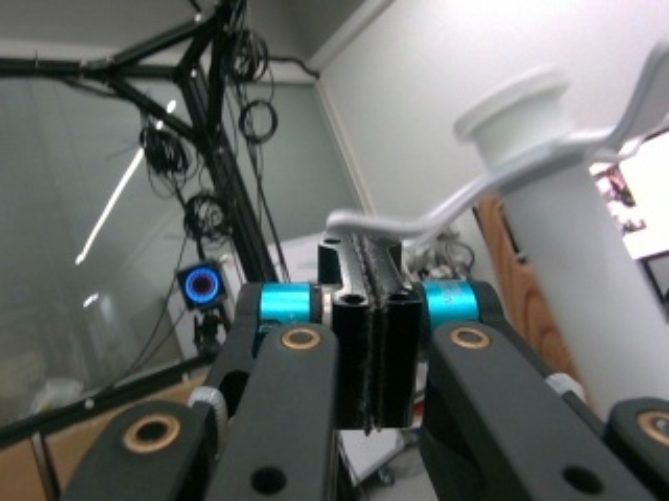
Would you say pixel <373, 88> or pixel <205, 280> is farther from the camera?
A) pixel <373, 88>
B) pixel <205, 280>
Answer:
A
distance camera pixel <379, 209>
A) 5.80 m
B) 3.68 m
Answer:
B
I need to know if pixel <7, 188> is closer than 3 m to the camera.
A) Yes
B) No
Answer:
A
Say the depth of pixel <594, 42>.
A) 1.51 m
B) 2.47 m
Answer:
B
